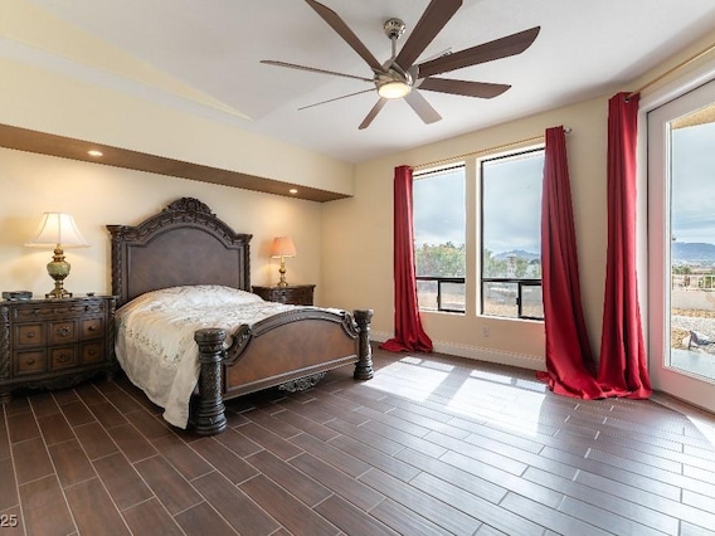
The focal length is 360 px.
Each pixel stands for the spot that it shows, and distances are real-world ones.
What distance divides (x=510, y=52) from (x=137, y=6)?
2.44 meters

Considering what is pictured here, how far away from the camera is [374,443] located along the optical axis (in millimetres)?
2265

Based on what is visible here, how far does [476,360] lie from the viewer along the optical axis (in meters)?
4.28

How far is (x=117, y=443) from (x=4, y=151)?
2.94m

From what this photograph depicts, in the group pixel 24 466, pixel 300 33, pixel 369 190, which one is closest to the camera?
pixel 24 466

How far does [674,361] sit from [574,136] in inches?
87.7

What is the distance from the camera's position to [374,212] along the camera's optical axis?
5340mm

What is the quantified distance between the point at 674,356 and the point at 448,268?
235 cm

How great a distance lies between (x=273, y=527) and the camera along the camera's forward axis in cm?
153

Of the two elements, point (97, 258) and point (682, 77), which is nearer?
point (682, 77)

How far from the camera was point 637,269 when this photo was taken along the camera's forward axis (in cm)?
318

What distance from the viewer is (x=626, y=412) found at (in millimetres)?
2780

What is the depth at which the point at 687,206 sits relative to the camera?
9.75 ft

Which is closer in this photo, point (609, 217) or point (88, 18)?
point (88, 18)

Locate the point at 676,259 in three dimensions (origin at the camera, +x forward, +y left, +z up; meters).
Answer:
(3.06, -2.67, 0.07)

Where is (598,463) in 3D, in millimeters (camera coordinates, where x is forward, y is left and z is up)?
(2055, -1361, -1108)

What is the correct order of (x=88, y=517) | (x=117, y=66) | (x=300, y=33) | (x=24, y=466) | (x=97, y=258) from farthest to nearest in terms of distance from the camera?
(x=97, y=258), (x=117, y=66), (x=300, y=33), (x=24, y=466), (x=88, y=517)

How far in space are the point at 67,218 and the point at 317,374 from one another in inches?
107

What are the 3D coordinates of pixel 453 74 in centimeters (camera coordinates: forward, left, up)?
(309, -82, 166)

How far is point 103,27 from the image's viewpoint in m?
2.65

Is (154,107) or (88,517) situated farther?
(154,107)

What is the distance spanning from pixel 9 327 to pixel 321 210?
4182 mm

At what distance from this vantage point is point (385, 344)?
16.3 ft
